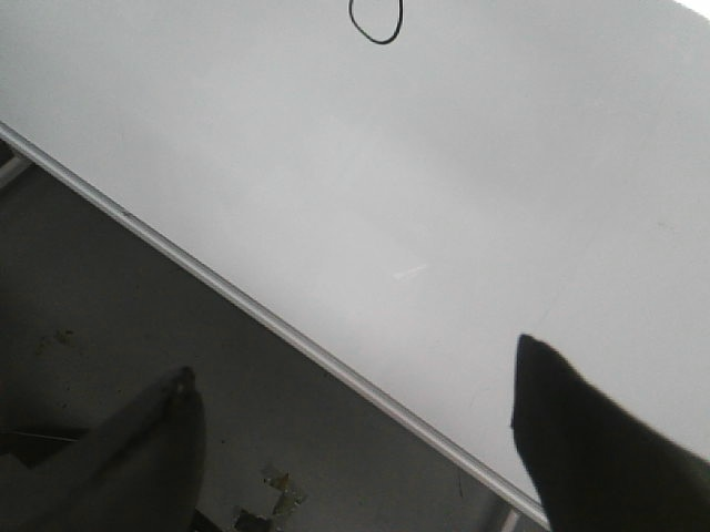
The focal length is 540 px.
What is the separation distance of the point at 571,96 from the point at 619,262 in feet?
0.361

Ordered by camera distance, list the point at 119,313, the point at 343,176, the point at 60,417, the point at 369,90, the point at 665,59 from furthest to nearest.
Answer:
the point at 119,313, the point at 60,417, the point at 343,176, the point at 369,90, the point at 665,59

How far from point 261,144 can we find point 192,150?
69 millimetres

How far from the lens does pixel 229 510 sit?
105.9 cm

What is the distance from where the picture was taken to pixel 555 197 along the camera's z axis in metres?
0.355

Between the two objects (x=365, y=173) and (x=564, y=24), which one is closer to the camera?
(x=564, y=24)

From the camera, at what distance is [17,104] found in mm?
524

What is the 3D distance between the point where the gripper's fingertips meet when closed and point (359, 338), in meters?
0.350

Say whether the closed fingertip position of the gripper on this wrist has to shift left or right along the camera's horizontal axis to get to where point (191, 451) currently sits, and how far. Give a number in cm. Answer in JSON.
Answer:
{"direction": "left", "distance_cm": 3.4}

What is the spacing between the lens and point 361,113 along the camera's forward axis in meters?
0.387

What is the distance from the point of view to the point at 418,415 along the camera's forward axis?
468mm

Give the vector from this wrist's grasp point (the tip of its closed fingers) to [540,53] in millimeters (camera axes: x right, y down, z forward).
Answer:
(108, -150, 208)

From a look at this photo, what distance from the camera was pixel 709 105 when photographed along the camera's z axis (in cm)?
30.0

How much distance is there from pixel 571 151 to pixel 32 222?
4.140ft

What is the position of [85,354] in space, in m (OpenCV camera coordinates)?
(-0.558, 0.212, 1.156)

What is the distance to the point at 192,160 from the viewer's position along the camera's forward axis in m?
0.465

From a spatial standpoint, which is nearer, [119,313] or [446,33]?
[446,33]

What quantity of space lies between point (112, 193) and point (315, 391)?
0.748 metres

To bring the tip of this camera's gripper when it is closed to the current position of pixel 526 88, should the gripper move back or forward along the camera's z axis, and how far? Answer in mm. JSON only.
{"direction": "forward", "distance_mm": 219}

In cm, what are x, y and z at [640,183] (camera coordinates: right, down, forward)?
(17.3, -4.2, 33.0)

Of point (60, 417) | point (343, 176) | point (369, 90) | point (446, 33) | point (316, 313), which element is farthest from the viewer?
point (60, 417)

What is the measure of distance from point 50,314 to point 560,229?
1.143 meters

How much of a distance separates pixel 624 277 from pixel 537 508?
0.212m

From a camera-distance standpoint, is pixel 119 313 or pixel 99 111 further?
pixel 119 313

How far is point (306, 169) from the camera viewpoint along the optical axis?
42.3 centimetres

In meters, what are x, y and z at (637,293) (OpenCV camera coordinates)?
(0.185, 0.026, 0.357)

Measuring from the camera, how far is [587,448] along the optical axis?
0.084m
